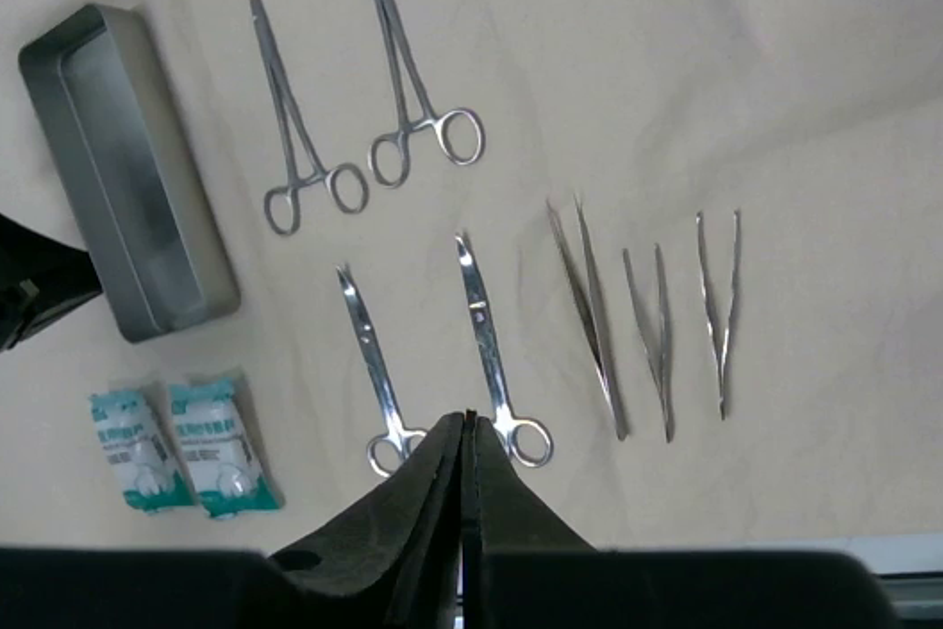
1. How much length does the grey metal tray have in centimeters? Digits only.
20.4
